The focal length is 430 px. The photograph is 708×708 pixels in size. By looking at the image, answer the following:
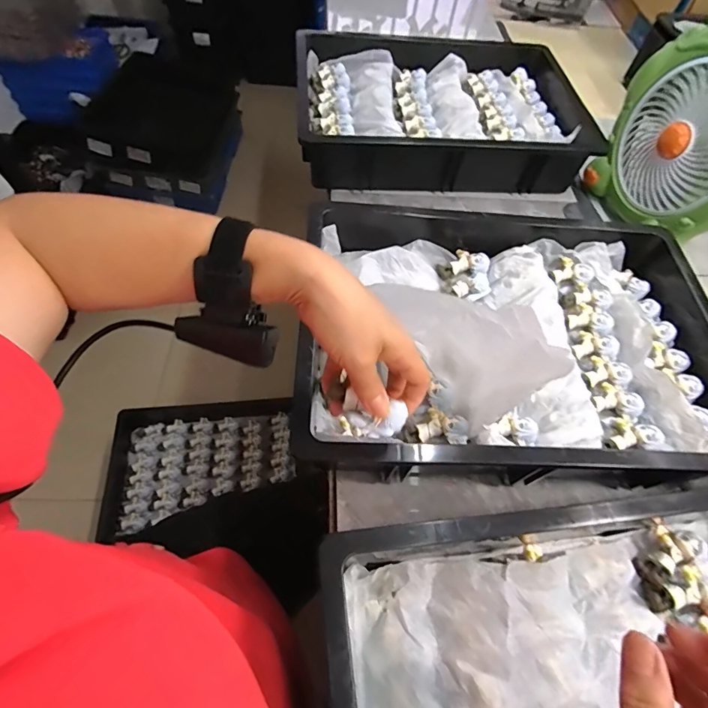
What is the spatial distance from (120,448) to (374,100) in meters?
0.976

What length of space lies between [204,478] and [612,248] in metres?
0.949

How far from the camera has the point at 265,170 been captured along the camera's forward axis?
7.096 ft

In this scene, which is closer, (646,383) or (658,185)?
(646,383)

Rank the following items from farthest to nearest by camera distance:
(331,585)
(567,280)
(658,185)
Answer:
(658,185)
(567,280)
(331,585)

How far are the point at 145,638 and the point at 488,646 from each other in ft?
0.856

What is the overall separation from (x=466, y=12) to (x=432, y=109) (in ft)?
6.401

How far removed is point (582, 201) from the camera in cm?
67.3

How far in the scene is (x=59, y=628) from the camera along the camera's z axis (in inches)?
6.36

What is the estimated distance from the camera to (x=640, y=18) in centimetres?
91.6

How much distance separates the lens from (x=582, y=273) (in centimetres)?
51.8

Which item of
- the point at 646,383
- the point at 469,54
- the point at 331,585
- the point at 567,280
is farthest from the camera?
the point at 469,54

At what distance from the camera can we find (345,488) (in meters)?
0.418

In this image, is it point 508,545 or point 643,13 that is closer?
point 508,545

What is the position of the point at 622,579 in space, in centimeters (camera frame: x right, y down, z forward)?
(23.2, 19.4, 36.8)

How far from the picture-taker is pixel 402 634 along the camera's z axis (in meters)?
0.334

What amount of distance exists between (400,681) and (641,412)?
337mm

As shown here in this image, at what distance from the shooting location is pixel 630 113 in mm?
592

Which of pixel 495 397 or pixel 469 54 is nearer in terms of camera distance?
pixel 495 397

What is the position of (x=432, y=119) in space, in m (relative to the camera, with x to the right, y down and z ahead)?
(0.121, -0.363, 0.661)

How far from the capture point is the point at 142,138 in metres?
1.651

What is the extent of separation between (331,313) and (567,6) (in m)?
1.142

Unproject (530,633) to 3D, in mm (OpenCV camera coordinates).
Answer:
(138, 219, 334)
